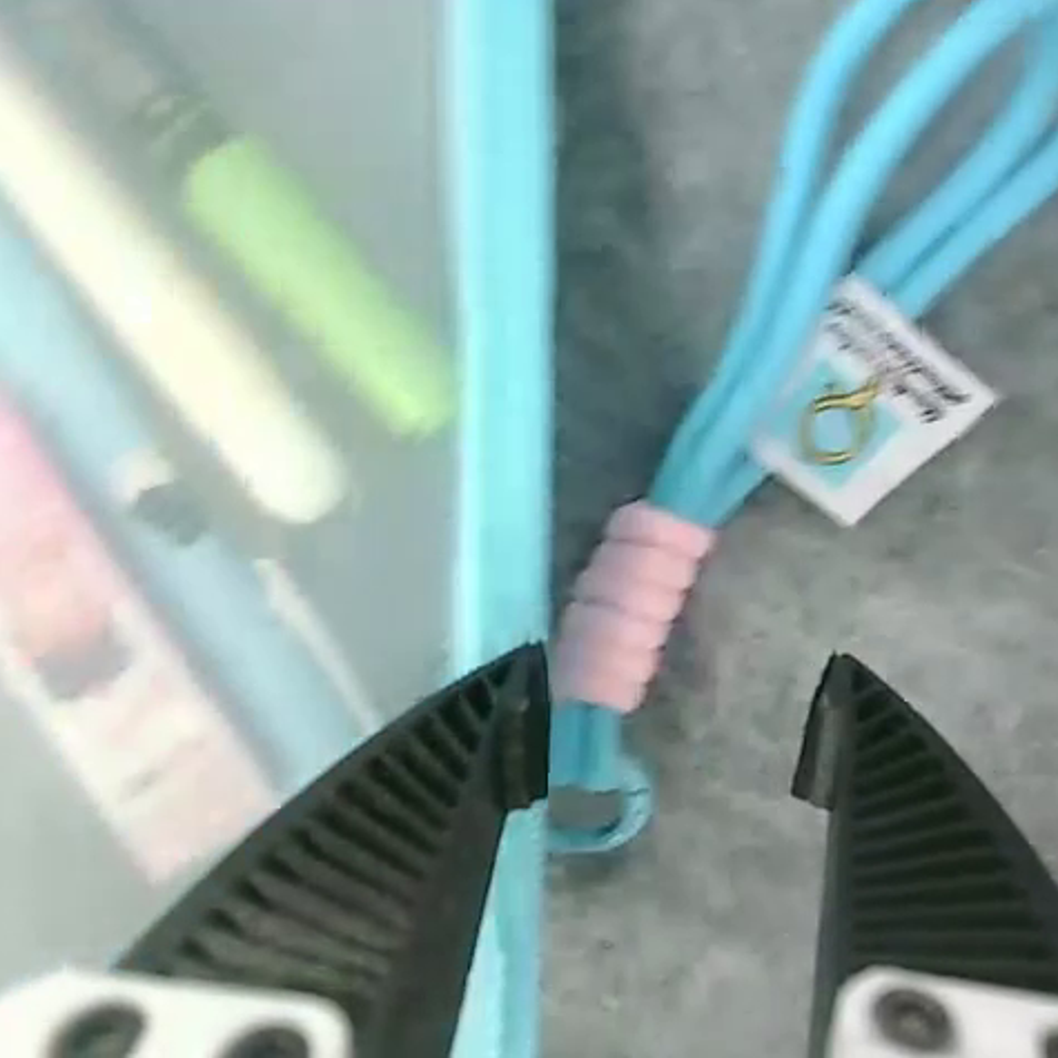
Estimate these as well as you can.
will need to grip the small tag at pixel x=876, y=399, how wide is it
3.0 cm
The small tag at pixel x=876, y=399 — depth?
15.5 cm
